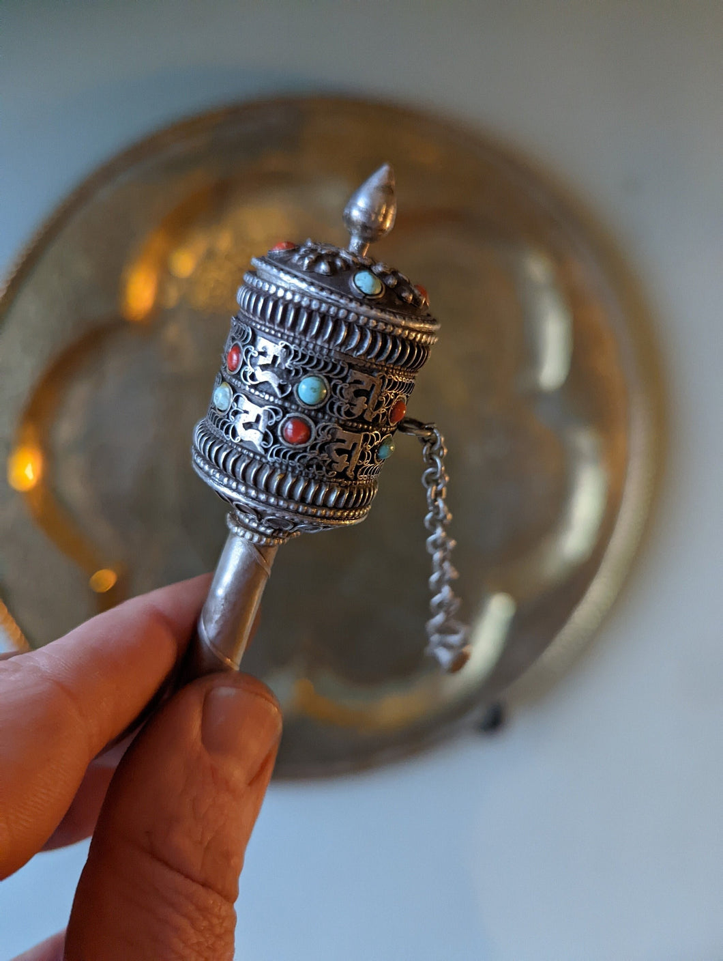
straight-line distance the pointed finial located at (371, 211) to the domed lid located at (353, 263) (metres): 0.010
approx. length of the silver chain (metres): 0.046
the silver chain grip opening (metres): 0.004
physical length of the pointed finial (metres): 0.015
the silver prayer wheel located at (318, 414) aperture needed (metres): 0.036
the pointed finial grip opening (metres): 0.008
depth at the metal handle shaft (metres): 0.132
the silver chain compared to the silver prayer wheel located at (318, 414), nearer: silver prayer wheel
